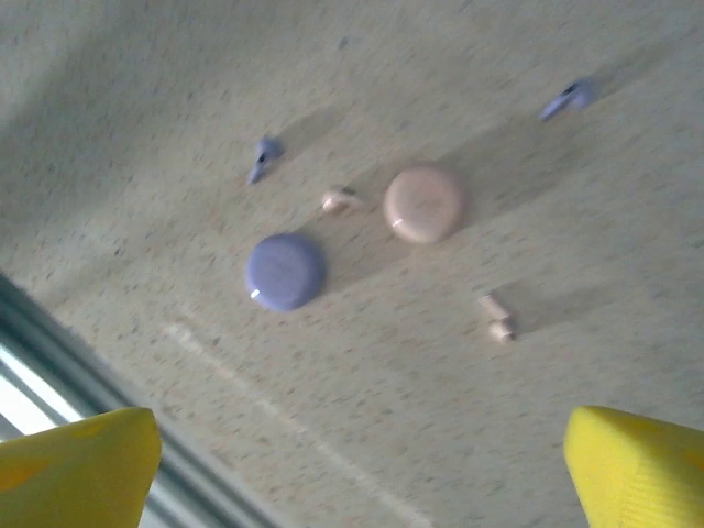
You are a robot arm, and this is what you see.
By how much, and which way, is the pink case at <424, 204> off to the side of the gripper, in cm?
Right: 3.9 centimetres
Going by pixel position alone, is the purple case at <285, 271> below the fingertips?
Nope
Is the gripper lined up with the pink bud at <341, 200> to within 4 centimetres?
Yep
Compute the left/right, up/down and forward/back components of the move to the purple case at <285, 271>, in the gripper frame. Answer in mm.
Left: 46 millimetres, down: 51 millimetres, forward: 177 millimetres
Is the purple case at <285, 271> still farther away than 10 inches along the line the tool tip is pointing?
Nope
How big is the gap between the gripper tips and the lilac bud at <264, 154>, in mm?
About 226 millimetres
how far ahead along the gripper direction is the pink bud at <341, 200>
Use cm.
About 19.9 centimetres
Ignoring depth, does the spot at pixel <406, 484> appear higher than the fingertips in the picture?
Nope
